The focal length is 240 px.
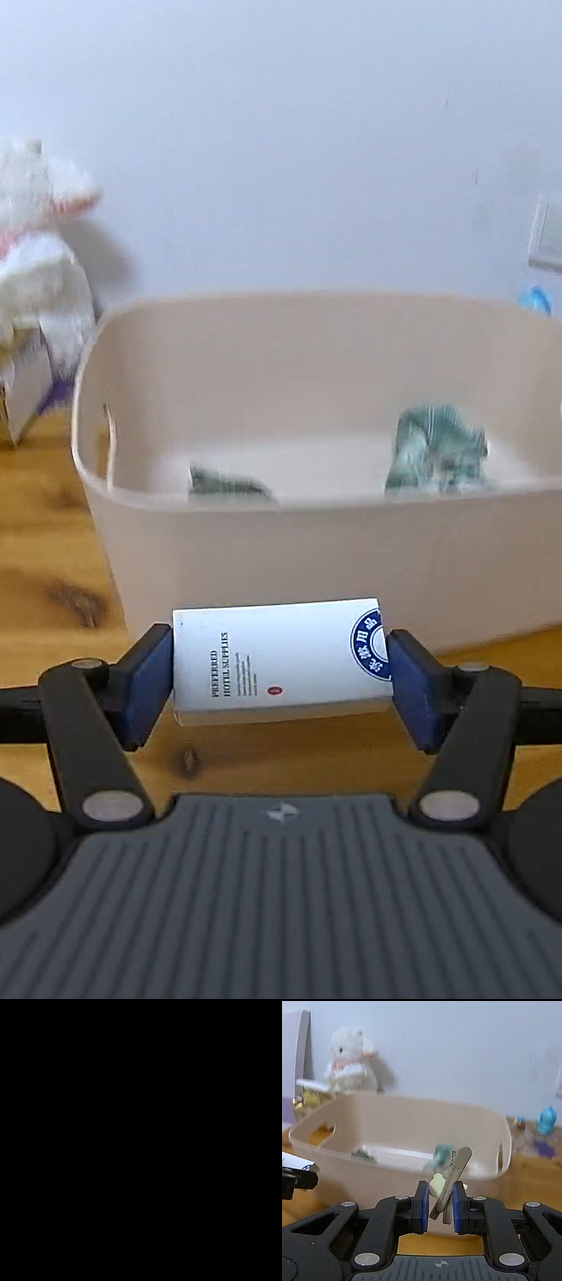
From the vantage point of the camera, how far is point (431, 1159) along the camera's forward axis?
447mm

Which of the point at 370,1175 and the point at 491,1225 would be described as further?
the point at 370,1175

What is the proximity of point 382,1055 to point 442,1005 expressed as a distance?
0.731ft

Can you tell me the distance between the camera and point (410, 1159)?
44.8 centimetres

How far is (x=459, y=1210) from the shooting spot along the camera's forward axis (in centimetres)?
9.6

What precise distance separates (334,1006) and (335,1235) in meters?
0.753

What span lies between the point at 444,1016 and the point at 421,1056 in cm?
12.8

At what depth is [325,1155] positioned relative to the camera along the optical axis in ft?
0.858

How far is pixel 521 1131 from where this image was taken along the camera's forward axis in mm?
574

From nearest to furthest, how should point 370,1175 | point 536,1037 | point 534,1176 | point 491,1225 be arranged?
point 491,1225, point 370,1175, point 534,1176, point 536,1037

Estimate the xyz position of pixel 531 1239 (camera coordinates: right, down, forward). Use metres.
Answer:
(0.038, 0.035, 0.077)

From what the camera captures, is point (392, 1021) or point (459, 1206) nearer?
point (459, 1206)

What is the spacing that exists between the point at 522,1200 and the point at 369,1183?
24.4cm

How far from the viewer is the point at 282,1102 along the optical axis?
729 mm

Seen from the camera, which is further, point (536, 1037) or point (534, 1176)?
point (536, 1037)

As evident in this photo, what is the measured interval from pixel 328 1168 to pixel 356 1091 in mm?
381

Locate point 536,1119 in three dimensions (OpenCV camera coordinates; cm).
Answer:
(31.7, -5.9, 62.7)

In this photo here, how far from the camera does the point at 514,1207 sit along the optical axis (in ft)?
1.147

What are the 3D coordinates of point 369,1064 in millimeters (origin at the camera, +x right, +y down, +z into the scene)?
(-157, -226, 694)

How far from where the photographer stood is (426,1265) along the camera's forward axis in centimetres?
5.7

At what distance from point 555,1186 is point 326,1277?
0.434 m

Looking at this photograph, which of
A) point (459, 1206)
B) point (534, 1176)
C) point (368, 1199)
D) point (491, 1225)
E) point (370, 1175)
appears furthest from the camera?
point (534, 1176)

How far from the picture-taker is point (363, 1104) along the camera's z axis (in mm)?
441
